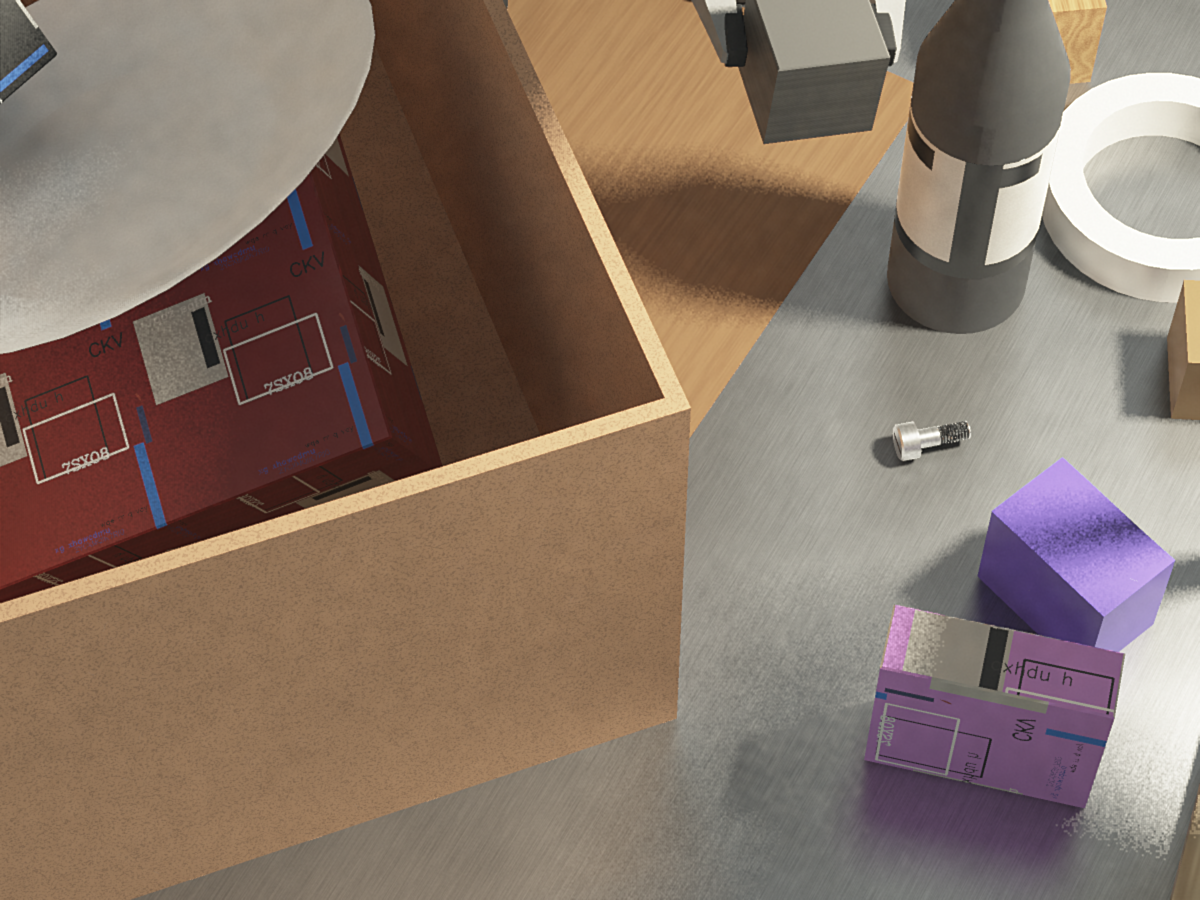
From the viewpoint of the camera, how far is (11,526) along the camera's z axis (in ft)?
3.458

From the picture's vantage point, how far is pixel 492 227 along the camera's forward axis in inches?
44.46

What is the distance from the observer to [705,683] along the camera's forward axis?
110.8cm

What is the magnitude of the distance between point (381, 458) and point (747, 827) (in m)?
0.199

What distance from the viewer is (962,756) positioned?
41.99 inches

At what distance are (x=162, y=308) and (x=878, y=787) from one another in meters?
0.328

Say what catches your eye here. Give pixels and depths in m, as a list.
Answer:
- cube (813, 67): 0.847 m
- box (993, 706): 1.029 m

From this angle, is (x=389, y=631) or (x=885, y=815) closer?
(x=389, y=631)

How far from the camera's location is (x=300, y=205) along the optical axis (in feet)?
3.459

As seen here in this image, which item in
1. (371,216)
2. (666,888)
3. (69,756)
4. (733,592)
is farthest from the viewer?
(371,216)

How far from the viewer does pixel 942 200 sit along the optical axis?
1.127 m

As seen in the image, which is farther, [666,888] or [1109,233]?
[1109,233]

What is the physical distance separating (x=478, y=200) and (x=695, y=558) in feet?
0.556

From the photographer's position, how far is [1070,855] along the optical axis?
106.8cm

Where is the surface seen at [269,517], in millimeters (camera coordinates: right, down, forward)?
(-125, 26, 1069)

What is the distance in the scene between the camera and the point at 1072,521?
1.088 metres

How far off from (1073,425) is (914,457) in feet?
0.233

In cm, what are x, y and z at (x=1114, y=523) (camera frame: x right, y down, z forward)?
(19.9, 2.8, 108.8)
